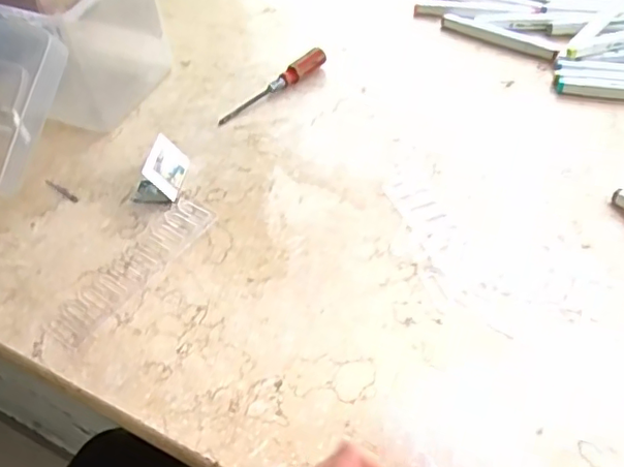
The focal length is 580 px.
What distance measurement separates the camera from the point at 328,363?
1.498 ft

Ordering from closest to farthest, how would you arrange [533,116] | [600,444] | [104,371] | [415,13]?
[600,444] < [104,371] < [533,116] < [415,13]

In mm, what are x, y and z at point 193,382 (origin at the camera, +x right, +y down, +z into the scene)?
(-92, 116, 454)

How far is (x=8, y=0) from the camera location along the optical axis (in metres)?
0.69

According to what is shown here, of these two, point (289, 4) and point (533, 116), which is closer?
point (533, 116)

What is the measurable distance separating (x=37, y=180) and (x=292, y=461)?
39.5cm

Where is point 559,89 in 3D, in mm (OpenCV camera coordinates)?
(276, -161, 651)

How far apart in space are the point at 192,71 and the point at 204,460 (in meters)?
0.47

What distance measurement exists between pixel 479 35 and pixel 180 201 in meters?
0.43

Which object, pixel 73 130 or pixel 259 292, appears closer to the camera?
pixel 259 292

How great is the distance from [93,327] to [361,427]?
9.33 inches

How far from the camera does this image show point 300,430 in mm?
424

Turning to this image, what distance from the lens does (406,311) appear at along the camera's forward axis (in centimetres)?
48.3

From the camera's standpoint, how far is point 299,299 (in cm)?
49.6

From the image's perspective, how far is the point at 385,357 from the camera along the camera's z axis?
0.46m

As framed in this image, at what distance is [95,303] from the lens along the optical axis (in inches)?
19.90

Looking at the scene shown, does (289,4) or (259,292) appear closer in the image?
(259,292)

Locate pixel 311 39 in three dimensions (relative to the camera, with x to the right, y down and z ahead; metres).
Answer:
(-0.001, -0.249, 0.752)

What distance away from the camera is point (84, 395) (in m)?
0.45

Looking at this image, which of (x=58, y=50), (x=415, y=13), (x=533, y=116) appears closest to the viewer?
(x=58, y=50)

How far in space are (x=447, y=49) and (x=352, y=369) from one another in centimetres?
44.4

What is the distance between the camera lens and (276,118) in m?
0.65

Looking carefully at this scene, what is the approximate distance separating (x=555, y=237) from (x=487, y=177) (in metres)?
0.10
